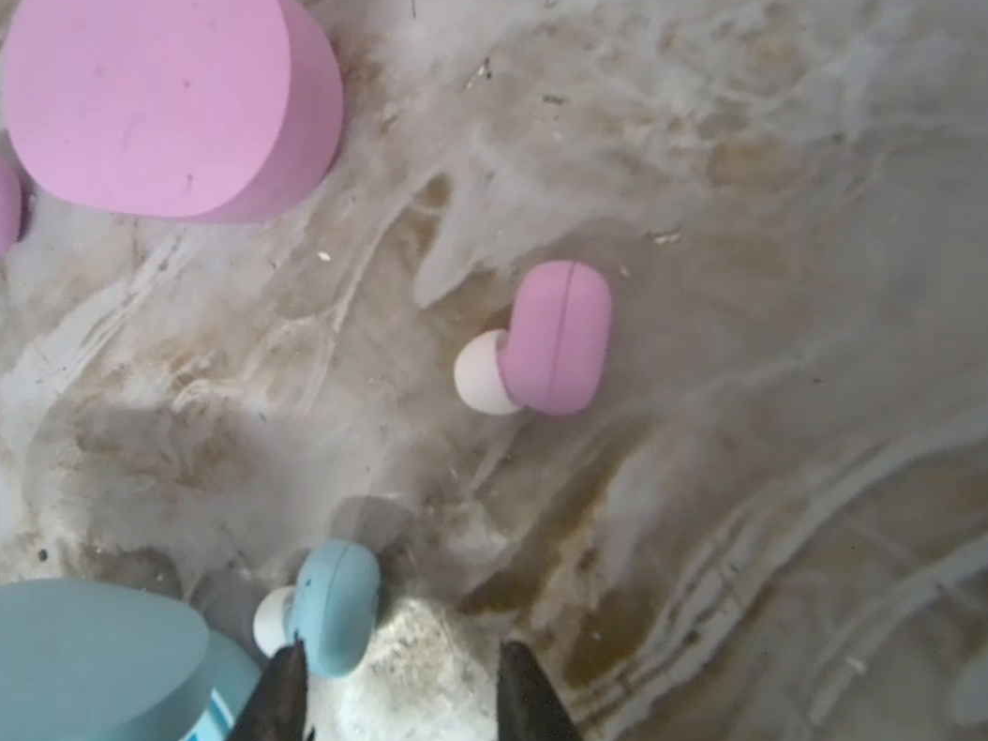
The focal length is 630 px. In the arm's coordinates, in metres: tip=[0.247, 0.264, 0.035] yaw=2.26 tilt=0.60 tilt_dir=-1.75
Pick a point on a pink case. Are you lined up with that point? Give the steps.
Pink case: pixel (169, 61)
Where the gripper would land if lowered straight down: (437, 618)
Gap right in the picture ≈ -0.031 m
Gap up in the picture ≈ 0.087 m
Picture right, in the arm's axes = (cos(yaw), sin(yaw)) = (cos(2.26), sin(2.26)) = (-0.636, 0.772)
Picture up, in the arm's axes = (-sin(yaw), cos(yaw)) = (-0.772, -0.636)
Move = gap right × picture right + gap up × picture up = -0.031 × (-0.636, 0.772) + 0.087 × (-0.772, -0.636) = (-0.047, -0.079) m
Target = tip + move = (0.247, 0.264) + (-0.047, -0.079) = (0.200, 0.185) m
Distance to move = √((-0.047)² + (-0.079)²) = 0.092 m
Lined up (within 0.02 m)? 0.092 ≥ 0.02, so no
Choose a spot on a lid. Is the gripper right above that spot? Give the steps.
Lid: pixel (37, 687)
Where the gripper would land if lowered straight down: (437, 618)
Gap right in the picture ≈ -0.047 m
Gap up in the picture ≈ 0.000 m
Picture right, in the arm's axes = (cos(yaw), sin(yaw)) = (cos(2.26), sin(2.26)) = (-0.636, 0.772)
Picture up, in the arm's axes = (-sin(yaw), cos(yaw)) = (-0.772, -0.636)
Move = gap right × picture right + gap up × picture up = -0.047 × (-0.636, 0.772) + 0.000 × (-0.772, -0.636) = (0.030, -0.036) m
Target = tip + move = (0.247, 0.264) + (0.030, -0.036) = (0.277, 0.228) m
Distance to move = √(0.030² + (-0.036)²) = 0.047 m
Lined up (within 0.02 m)? 0.047 ≥ 0.02, so no
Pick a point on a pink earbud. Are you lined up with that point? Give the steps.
Pink earbud: pixel (538, 362)
Where the gripper would land if lowered straight down: (437, 618)
Gap right in the picture ≈ 0.021 m
Gap up in the picture ≈ 0.044 m
Picture right, in the arm's axes = (cos(yaw), sin(yaw)) = (cos(2.26), sin(2.26)) = (-0.636, 0.772)
Picture up, in the arm's axes = (-sin(yaw), cos(yaw)) = (-0.772, -0.636)
Move = gap right × picture right + gap up × picture up = 0.021 × (-0.636, 0.772) + 0.044 × (-0.772, -0.636) = (-0.047, -0.012) m
Target = tip + move = (0.247, 0.264) + (-0.047, -0.012) = (0.200, 0.252) m
Distance to move = √((-0.047)² + (-0.012)²) = 0.049 m
Lined up (within 0.02 m)? 0.049 ≥ 0.02, so no
